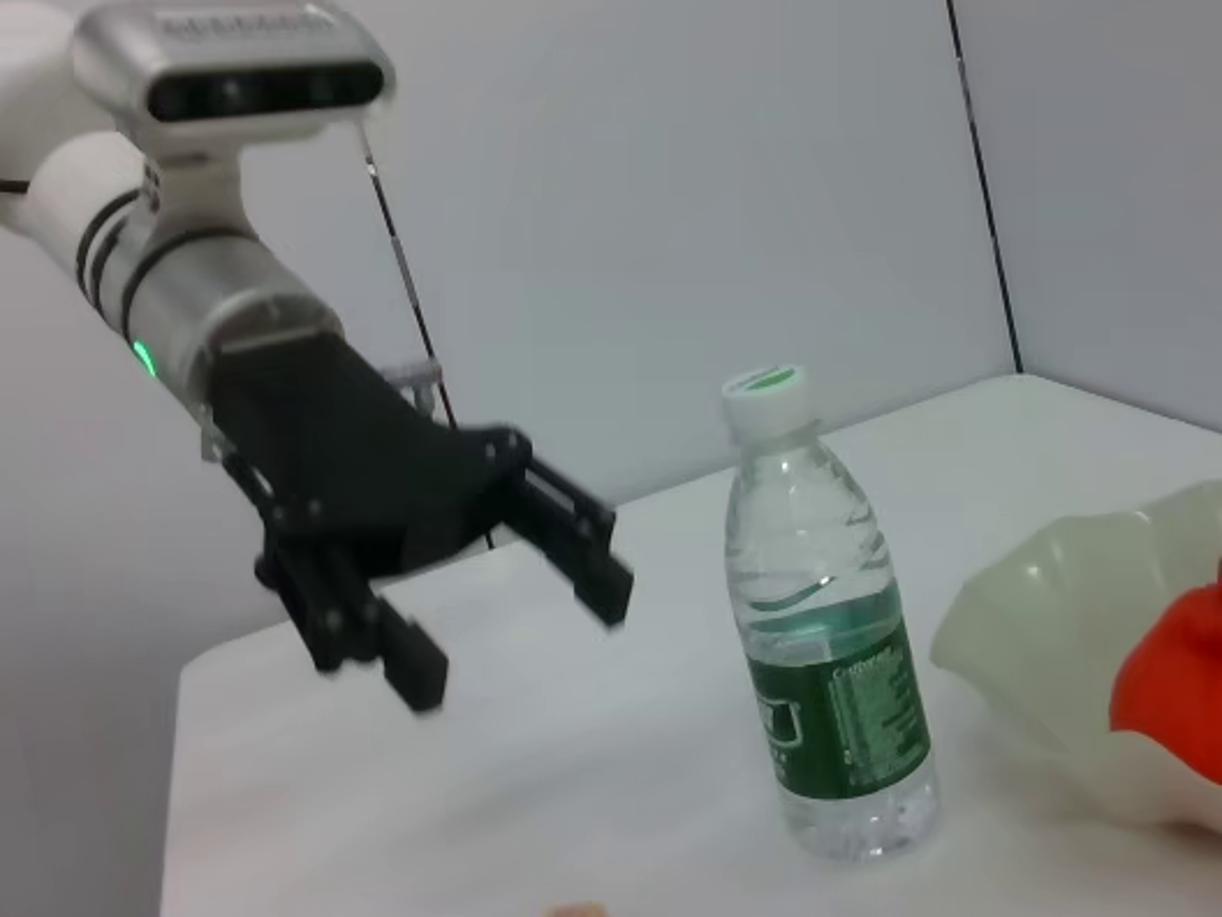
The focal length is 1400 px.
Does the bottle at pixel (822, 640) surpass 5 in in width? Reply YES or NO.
NO
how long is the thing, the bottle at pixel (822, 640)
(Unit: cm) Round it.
It comes to about 18 cm.
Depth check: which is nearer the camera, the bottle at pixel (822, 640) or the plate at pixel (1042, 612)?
The bottle sits closer.
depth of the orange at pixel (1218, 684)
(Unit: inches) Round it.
The orange at pixel (1218, 684) sits about 18 in away.
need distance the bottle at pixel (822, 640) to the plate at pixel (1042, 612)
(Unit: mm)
That's roughly 144 mm.
